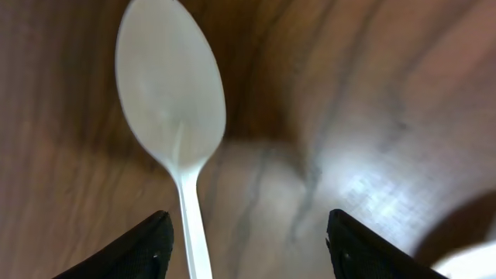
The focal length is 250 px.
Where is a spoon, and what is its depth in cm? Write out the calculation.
Position in the image: (169, 84)
Endpoints: (141, 144), (224, 129)
Span in pixels = √((224 - 141)² + (144 - 129)²) = 84 px
Actual span ≈ 3.4 cm
Distance from the camera = focal length × actual span / span in pixels = 250 × 3.4 / 84 = 10.1 cm
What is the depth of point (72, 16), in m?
0.090
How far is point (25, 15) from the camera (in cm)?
9.1
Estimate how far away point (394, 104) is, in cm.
9.6
